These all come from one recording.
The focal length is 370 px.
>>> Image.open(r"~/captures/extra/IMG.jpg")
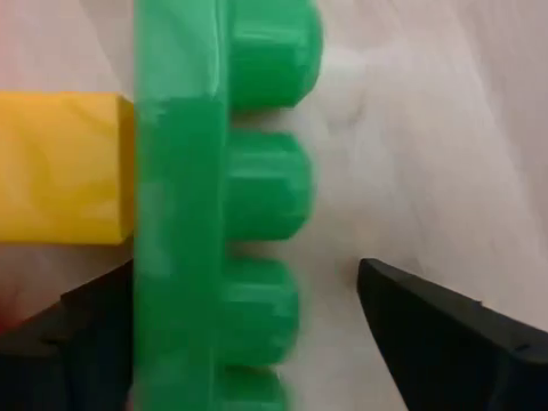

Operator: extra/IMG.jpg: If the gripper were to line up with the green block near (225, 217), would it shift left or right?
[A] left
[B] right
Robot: A
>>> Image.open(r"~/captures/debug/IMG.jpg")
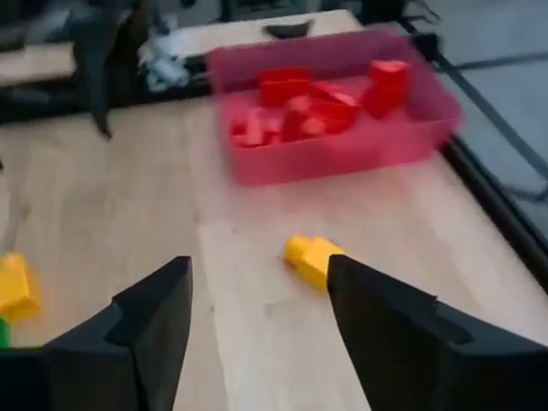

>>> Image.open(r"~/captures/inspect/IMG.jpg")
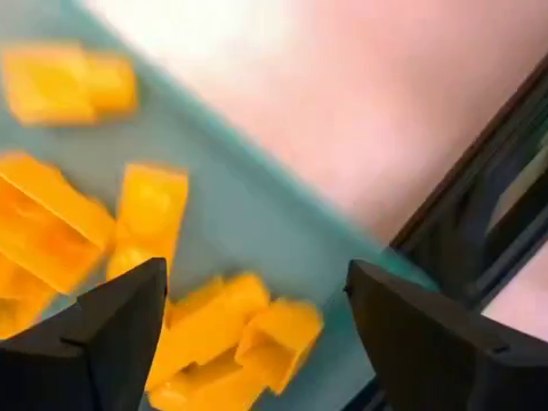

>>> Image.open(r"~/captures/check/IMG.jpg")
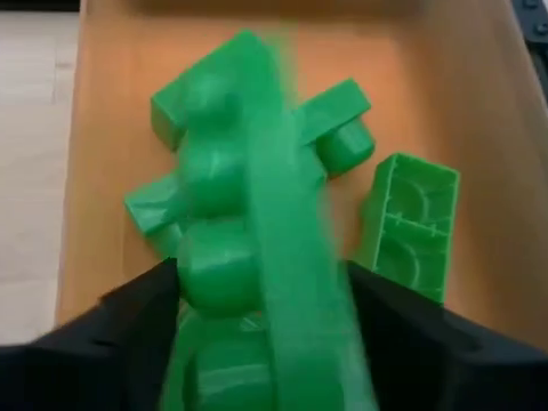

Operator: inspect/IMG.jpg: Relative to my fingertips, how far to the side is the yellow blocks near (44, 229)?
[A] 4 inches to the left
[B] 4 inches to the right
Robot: A
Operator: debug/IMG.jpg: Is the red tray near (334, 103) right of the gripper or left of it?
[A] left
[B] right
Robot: B
